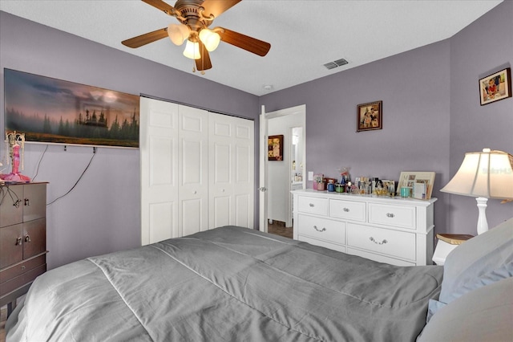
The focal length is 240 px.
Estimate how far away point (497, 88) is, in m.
1.84
